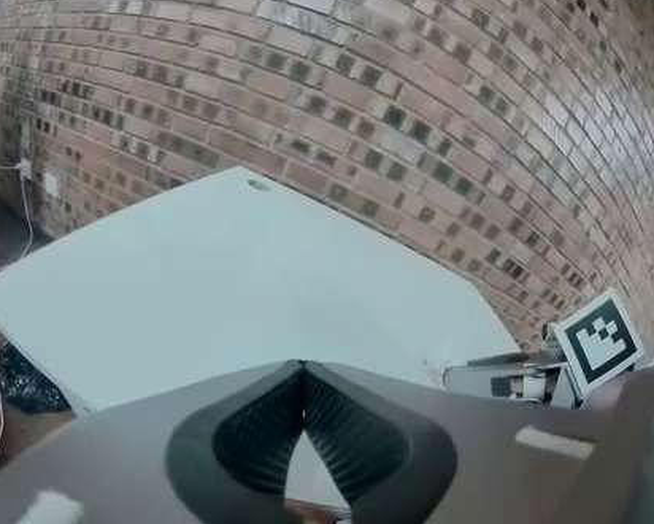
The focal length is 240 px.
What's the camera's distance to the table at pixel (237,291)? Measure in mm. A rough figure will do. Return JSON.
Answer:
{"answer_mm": 236}
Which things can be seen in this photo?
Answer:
The photo shows a brick wall, a pale tabletop, gripper fingers, a square marker, a white cable and a shiny black item resembling a plastic bag.
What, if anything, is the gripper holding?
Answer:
The gripper does not appear to be holding anything.
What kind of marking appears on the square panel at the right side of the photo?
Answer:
A blocky black-and-white pattern
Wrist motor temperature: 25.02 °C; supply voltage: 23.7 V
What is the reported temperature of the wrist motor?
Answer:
25.02 °C
